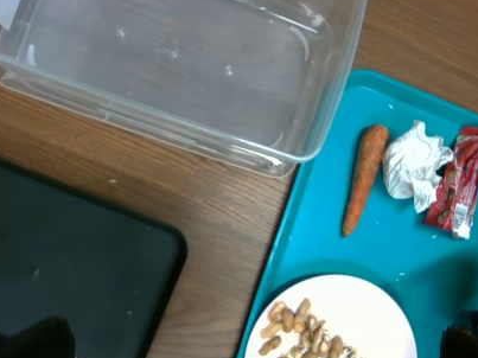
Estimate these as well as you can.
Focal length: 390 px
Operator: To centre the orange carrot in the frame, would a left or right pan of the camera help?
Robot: right
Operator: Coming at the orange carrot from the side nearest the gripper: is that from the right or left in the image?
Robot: left
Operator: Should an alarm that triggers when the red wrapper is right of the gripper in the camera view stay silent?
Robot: no
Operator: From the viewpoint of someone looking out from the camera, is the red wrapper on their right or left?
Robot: right
